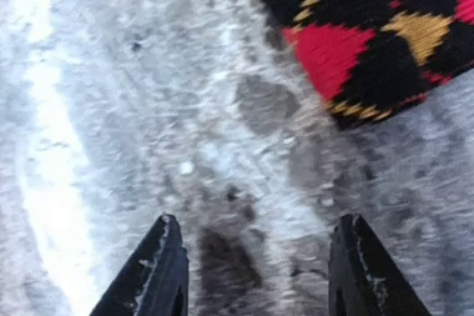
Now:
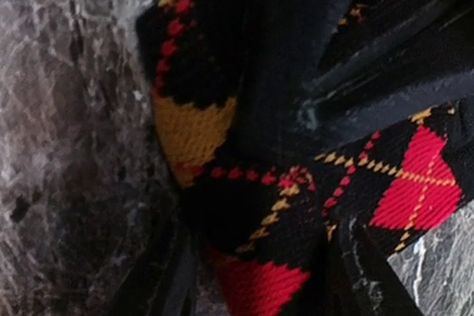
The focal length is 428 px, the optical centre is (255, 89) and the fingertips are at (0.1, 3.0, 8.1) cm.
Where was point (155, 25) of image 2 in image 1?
out of view
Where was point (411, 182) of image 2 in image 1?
out of view
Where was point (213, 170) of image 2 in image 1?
out of view
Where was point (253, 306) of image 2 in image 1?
[320, 73]
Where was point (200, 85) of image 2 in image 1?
out of view
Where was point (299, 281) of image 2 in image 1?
[362, 40]
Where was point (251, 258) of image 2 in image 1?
[309, 24]
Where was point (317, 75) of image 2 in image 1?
out of view
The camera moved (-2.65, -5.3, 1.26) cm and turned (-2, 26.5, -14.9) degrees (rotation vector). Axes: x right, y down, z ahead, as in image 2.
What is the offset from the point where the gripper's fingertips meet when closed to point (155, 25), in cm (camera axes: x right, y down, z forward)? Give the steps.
Match in image 1: out of view, so can't triangulate
Depth: about 6.6 cm
Right of the camera = (x - centre x) * depth / focal length = (155 - 255) * 6.6 / 428 = -1.5 cm
Down from the camera = (y - centre y) * depth / focal length = (25 - 89) * 6.6 / 428 = -1.0 cm
Offset = (right, down, depth) - fingertips = (-1.5, -1.0, 6.6) - (0.1, 3.0, 8.1) = (-1.6, -4.0, -1.5) cm
If I closed now, would that point be between the fingertips? no
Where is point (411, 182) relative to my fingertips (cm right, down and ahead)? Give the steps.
Match in image 1: out of view, so can't triangulate
Depth: about 12.0 cm
Right of the camera: about 4.6 cm
Down from the camera: about 2.8 cm
Offset = (right, down, depth) - fingertips = (4.6, 2.8, 12.0) - (0.1, 3.0, 8.1) = (4.5, -0.2, 3.9) cm
If I closed now, would that point be between the fingertips? no
